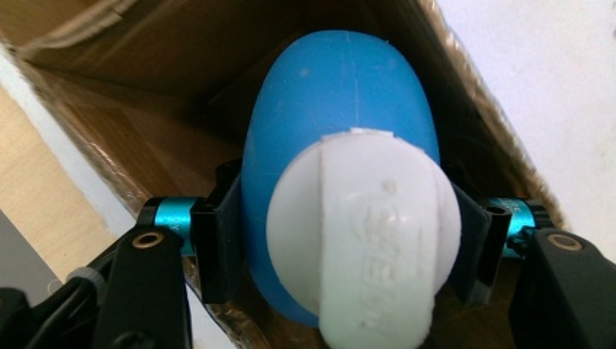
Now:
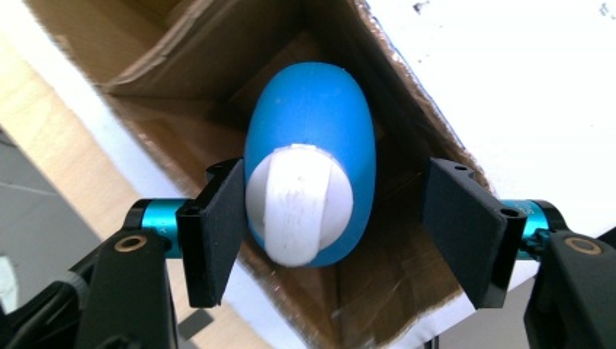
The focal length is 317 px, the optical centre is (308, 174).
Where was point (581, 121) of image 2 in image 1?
[591, 148]
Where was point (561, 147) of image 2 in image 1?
[570, 175]
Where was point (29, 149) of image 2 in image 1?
out of view
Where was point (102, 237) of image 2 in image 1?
[42, 257]
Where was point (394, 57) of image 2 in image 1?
[449, 39]
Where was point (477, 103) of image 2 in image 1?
hidden
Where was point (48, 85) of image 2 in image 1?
out of view
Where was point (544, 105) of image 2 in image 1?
[553, 129]
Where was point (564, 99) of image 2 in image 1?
[574, 124]
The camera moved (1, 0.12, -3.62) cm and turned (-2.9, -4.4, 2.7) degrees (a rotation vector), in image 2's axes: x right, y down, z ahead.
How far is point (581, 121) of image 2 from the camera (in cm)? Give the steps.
Match in image 1: (591, 148)
Lens distortion: small
With the camera's turn undone = (591, 148) rotated by (2.9, 4.4, -2.7) degrees = (638, 114)
Parallax in x = 638 - 581 = 57 px
Pixels from centre = 638 - 308 = 330 px
Depth = (focal length × move right - pixels from centre × move ahead) / parallax = (317 × 1 - 330 × (-3.62)) / 57 = (317 - (-1194.6)) / 57 = 1511.6 / 57 = 26.5 cm
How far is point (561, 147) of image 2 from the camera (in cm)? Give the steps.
Match in image 1: (570, 175)
Lens distortion: small
With the camera's turn undone = (570, 175) rotated by (2.9, 4.4, -2.7) degrees = (614, 145)
Parallax in x = 614 - 561 = 53 px
Pixels from centre = 614 - 308 = 306 px
Depth = (focal length × move right - pixels from centre × move ahead) / parallax = (317 × 1 - 306 × (-3.62)) / 53 = (317 - (-1107.72)) / 53 = 1424.72 / 53 = 26.9 cm
